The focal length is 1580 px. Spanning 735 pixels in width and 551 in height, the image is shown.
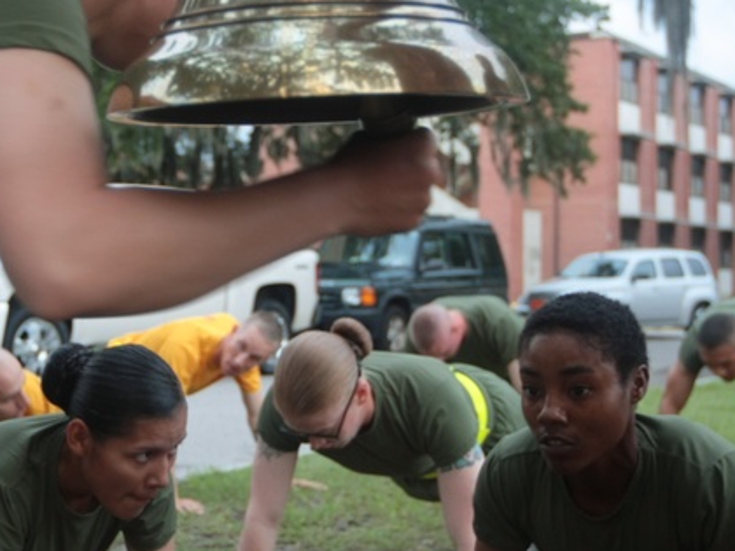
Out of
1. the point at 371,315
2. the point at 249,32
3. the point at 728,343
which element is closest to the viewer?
the point at 249,32

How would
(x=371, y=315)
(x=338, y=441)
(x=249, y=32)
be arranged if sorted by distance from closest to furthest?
1. (x=249, y=32)
2. (x=338, y=441)
3. (x=371, y=315)

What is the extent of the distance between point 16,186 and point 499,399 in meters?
4.26

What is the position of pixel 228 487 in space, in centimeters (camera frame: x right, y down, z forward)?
(-70, 106, 788)

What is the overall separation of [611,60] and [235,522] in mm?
42614

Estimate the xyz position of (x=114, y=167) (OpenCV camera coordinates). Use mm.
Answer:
(-3507, -1510, 21772)

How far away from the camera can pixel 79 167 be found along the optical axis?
146cm

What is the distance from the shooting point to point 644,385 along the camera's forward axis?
3.43m

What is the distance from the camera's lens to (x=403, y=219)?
4.96 ft

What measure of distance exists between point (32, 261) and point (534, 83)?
23.1 m

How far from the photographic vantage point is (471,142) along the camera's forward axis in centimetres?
2595

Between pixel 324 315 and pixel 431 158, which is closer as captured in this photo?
pixel 431 158

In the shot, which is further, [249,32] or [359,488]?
[359,488]

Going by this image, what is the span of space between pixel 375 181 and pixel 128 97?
246 millimetres

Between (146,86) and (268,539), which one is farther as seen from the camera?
(268,539)

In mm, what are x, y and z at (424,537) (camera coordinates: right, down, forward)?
(242, 1131, 6866)

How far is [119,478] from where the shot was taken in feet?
11.1

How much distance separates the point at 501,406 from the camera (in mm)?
5575

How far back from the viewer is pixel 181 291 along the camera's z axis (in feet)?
4.96

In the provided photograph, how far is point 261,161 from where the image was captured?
73.2 feet

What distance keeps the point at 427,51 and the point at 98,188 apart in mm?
334

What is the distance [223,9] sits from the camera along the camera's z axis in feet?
4.80

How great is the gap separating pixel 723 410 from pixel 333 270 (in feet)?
23.2
